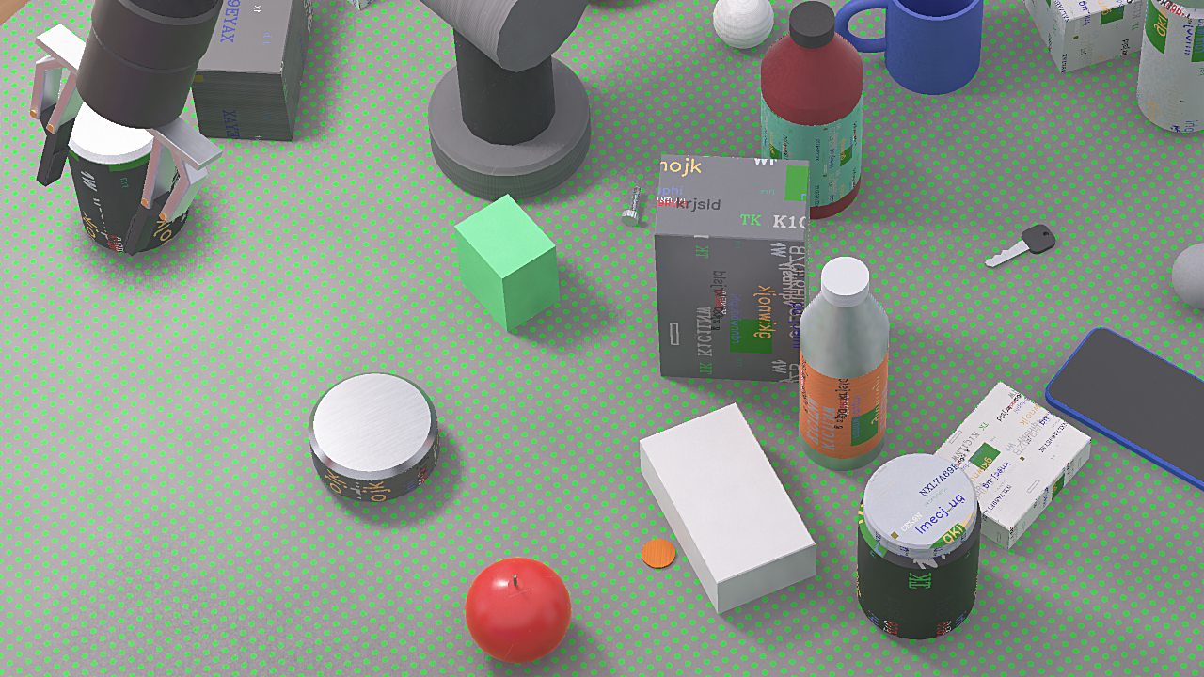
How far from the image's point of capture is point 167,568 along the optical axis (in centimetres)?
269.8

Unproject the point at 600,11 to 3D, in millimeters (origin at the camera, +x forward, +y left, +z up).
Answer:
(2952, 1, 233)

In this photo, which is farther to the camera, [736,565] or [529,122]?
[529,122]

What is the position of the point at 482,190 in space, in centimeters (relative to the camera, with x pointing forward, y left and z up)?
(285.1, 8.3, 10.2)

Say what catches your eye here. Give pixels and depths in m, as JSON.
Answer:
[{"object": "jar", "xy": [918, 546], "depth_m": 2.556}, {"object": "coin", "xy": [658, 553], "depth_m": 2.688}]

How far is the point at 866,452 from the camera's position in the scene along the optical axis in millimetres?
2711

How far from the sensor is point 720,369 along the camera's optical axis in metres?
2.756

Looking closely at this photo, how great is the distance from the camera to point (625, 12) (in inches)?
116.16

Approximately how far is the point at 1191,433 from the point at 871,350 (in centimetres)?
24.4

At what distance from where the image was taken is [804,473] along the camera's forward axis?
272.2 centimetres

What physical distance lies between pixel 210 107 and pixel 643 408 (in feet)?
1.250

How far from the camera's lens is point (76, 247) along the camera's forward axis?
285.0 cm

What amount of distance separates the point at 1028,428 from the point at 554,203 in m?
0.377

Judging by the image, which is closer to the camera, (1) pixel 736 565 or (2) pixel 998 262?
(1) pixel 736 565

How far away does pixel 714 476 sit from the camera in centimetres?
267.7

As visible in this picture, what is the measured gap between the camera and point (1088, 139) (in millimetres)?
2870

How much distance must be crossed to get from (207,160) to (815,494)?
1.597 feet
